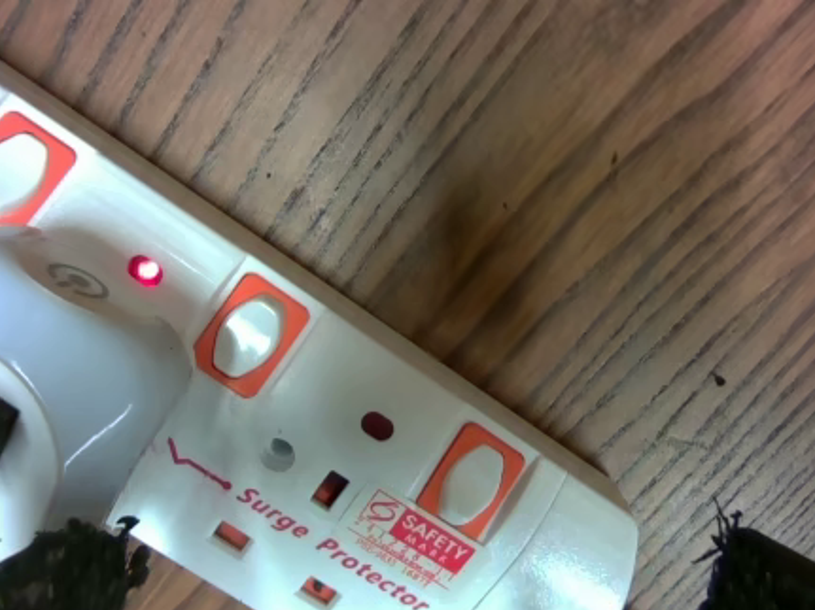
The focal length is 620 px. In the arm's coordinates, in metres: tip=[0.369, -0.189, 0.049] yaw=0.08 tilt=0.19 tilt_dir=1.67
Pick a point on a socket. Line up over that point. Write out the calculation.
Socket: pixel (392, 493)
Going straight down, the gripper lands at: (422, 468)
Gap right in the image ≈ -0.005 m
Gap up in the image ≈ -0.005 m
Image right, in the arm's axes = (cos(yaw), sin(yaw)) = (cos(0.08), sin(0.08)) = (0.997, 0.080)
Image up, in the arm's axes = (-sin(yaw), cos(yaw)) = (-0.080, 0.997)
Move = gap right × image right + gap up × image up = -0.005 × (0.997, 0.080) + (-0.005) × (-0.080, 0.997) = (-0.005, -0.005) m
Target = tip + move = (0.369, -0.189) + (-0.005, -0.005) = (0.364, -0.194) m
Length of the move = √((-0.005)² + (-0.005)²) = 0.007 m
Lined up to begin with (within 0.02 m)? 0.007 < 0.02, so yes
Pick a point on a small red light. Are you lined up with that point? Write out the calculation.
Small red light: pixel (148, 274)
Going straight down, the gripper lands at: (422, 468)
Gap right in the image ≈ -0.053 m
Gap up in the image ≈ 0.040 m
Image right, in the arm's axes = (cos(yaw), sin(yaw)) = (cos(0.08), sin(0.08)) = (0.997, 0.080)
Image up, in the arm's axes = (-sin(yaw), cos(yaw)) = (-0.080, 0.997)
Move = gap right × image right + gap up × image up = -0.053 × (0.997, 0.080) + 0.040 × (-0.080, 0.997) = (-0.056, 0.036) m
Target = tip + move = (0.369, -0.189) + (-0.056, 0.036) = (0.313, -0.153) m
Length of the move = √((-0.056)² + 0.036²) = 0.067 m
Lined up (within 0.02 m)? 0.067 ≥ 0.02, so no
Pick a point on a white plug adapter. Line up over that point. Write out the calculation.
White plug adapter: pixel (14, 399)
Going straight down, the gripper lands at: (422, 468)
Gap right in the image ≈ -0.060 m
Gap up in the image ≈ 0.026 m
Image right, in the arm's axes = (cos(yaw), sin(yaw)) = (cos(0.08), sin(0.08)) = (0.997, 0.080)
Image up, in the arm's axes = (-sin(yaw), cos(yaw)) = (-0.080, 0.997)
Move = gap right × image right + gap up × image up = -0.060 × (0.997, 0.080) + 0.026 × (-0.080, 0.997) = (-0.062, 0.021) m
Target = tip + move = (0.369, -0.189) + (-0.062, 0.021) = (0.307, -0.168) m
Length of the move = √((-0.062)² + 0.021²) = 0.065 m
Lined up to begin with (within 0.02 m)? 0.065 ≥ 0.02, so no
